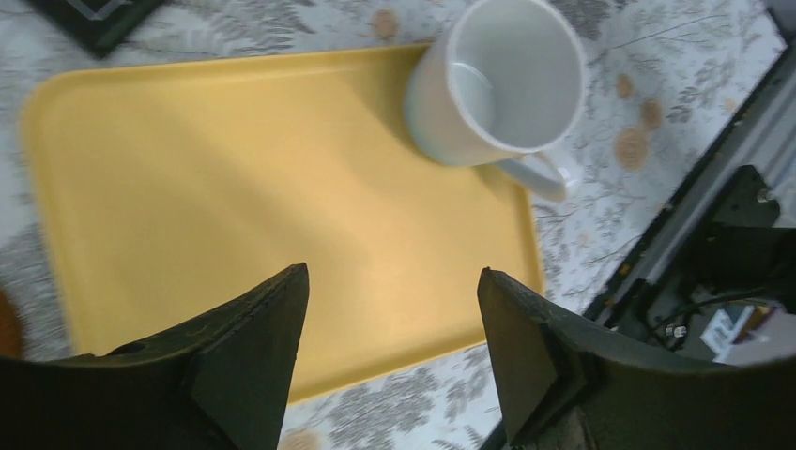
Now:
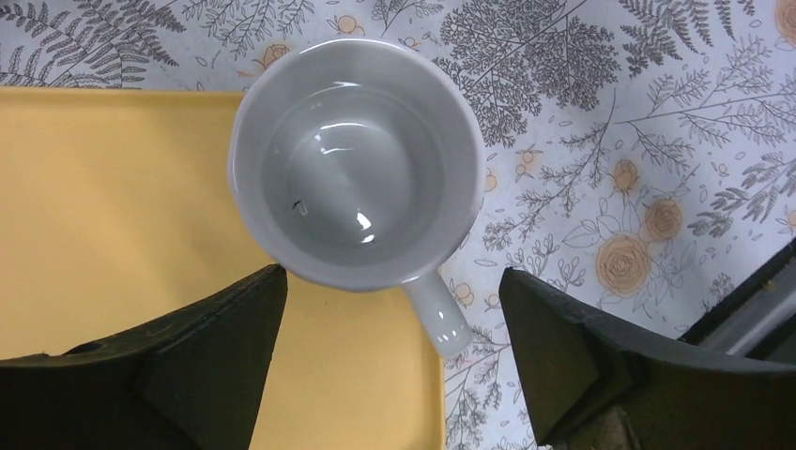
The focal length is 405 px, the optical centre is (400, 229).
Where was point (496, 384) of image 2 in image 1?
[564, 244]
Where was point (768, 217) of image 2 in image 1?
[713, 105]
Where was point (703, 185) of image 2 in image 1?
[672, 86]
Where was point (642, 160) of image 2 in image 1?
[632, 73]
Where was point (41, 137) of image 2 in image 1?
[227, 99]
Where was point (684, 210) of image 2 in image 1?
[663, 106]
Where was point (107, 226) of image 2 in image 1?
[286, 163]
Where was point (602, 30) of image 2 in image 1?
out of view
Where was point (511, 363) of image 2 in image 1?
[571, 228]
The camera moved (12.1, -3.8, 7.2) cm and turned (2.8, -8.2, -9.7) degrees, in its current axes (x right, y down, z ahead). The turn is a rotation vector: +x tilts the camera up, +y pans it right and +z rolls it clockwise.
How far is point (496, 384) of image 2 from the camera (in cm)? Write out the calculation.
Match in image 1: (564, 244)
Lens distortion: small
Corrected for the turn = (564, 244) rotated by (-2.8, 8.2, 9.7) degrees = (630, 300)
Shift in x = 630 − 496 = 134 px
Pixels from centre = 630 − 400 = 230 px
Depth = (focal length × move right − pixels from centre × move ahead) ÷ shift = (405 × 12.1 − 230 × 7.2) ÷ 134 = (4900.5 − 1656) ÷ 134 = 3244.5 ÷ 134 = 24.2 cm
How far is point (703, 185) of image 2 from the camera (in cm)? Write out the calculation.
Match in image 1: (672, 86)
Lens distortion: small
Corrected for the turn = (672, 86) rotated by (-2.8, 8.2, 9.7) degrees = (783, 150)
Shift in x = 783 − 703 = 80 px
Pixels from centre = 783 − 400 = 383 px
Depth = (focal length × move right − pixels from centre × move ahead) ÷ shift = (405 × 12.1 − 383 × 7.2) ÷ 80 = (4900.5 − 2757.6) ÷ 80 = 2142.9 ÷ 80 = 26.8 cm
